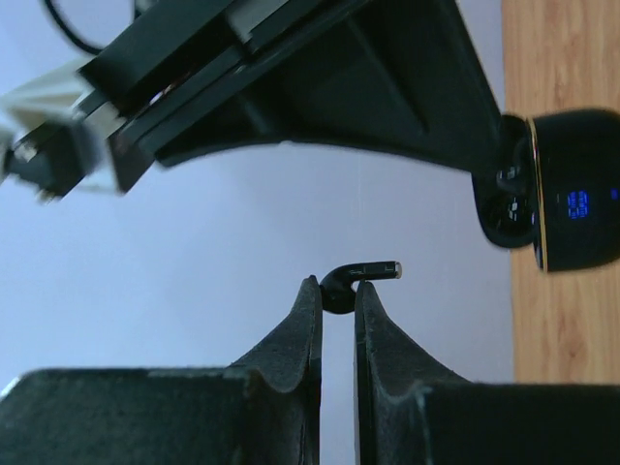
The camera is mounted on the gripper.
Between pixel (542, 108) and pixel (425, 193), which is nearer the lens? pixel (542, 108)
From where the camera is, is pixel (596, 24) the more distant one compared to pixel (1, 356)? No.
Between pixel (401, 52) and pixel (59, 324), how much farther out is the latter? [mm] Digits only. 510
